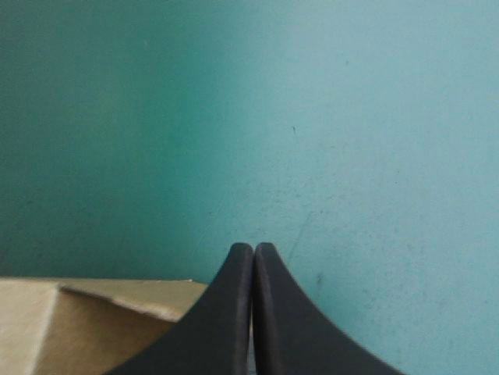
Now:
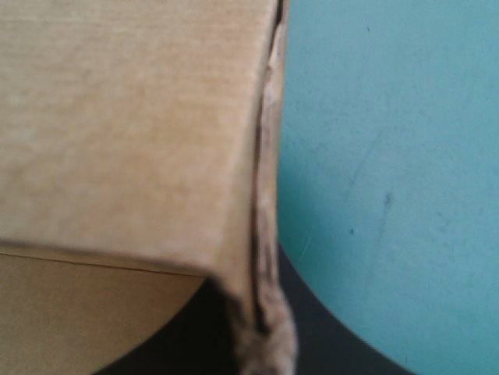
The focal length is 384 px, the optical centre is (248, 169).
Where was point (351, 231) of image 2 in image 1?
hidden
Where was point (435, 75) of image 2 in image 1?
[351, 165]
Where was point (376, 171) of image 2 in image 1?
[307, 252]
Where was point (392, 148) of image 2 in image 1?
[320, 230]
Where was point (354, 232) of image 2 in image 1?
hidden
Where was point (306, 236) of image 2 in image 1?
hidden
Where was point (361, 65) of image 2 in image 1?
[289, 158]
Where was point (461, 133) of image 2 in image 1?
[377, 215]
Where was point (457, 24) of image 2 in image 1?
[366, 122]
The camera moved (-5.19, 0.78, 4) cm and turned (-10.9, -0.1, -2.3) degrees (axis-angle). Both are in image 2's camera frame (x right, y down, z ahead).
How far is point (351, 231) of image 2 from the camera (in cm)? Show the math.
In image 1: hidden, so can't triangulate
Depth by eye ≈ 31.1 cm
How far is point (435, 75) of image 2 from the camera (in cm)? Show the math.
In image 1: (351, 165)
Lens distortion: small
With the camera's turn undone = (351, 165) rotated by (10.9, 0.1, 2.3) degrees = (355, 95)
Shift in x = 355 - 435 = -80 px
Pixels from centre = 355 - 248 = 107 px
Depth = (focal length * move right - pixels from centre * move ahead) / shift = (384 * (-5.19) - 107 * 4) / (-80) = (-1992.96 - 428) / (-80) = -2420.96 / (-80) = 30.3 cm
